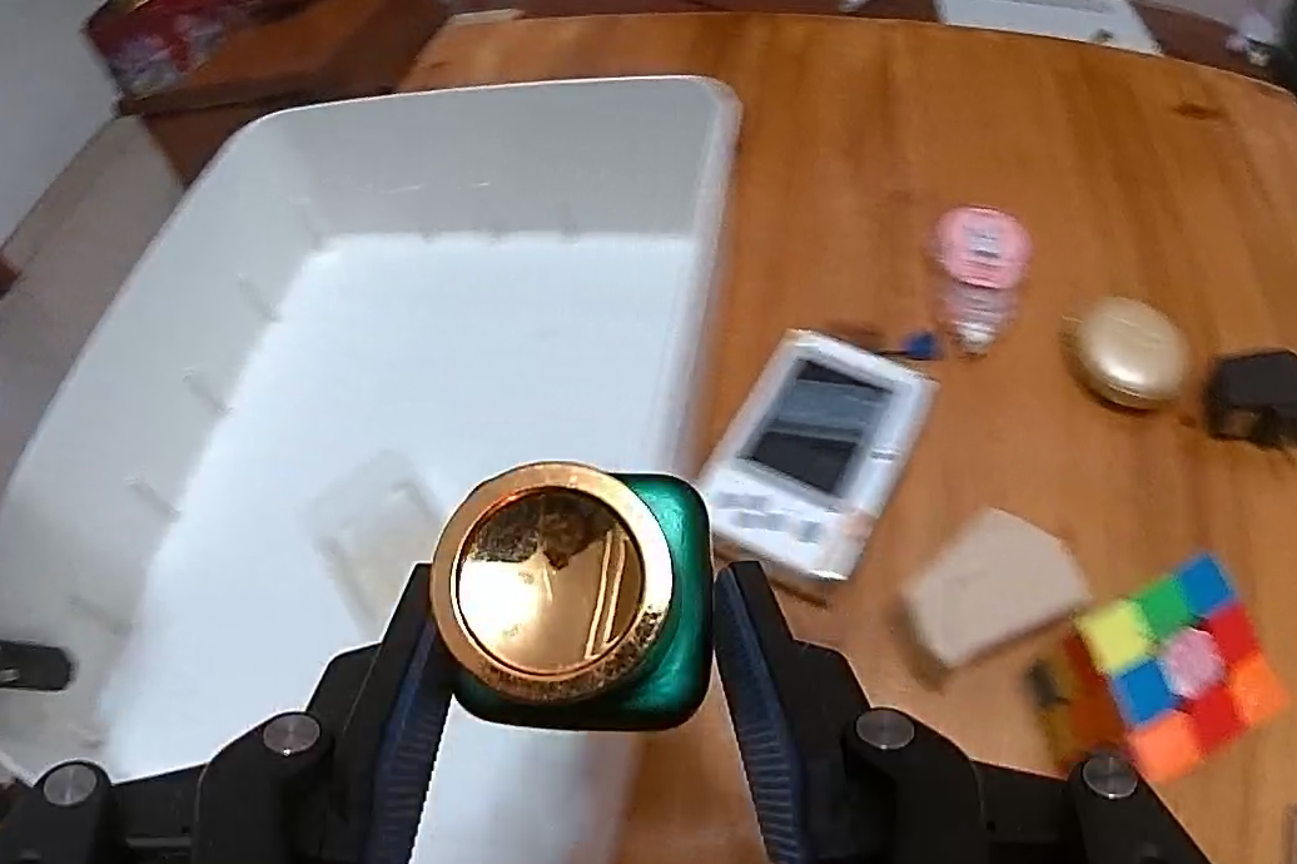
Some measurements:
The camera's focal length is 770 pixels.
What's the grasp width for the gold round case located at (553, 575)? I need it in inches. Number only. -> 1.2
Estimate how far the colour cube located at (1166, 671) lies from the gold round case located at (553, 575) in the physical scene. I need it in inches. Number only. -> 7.3
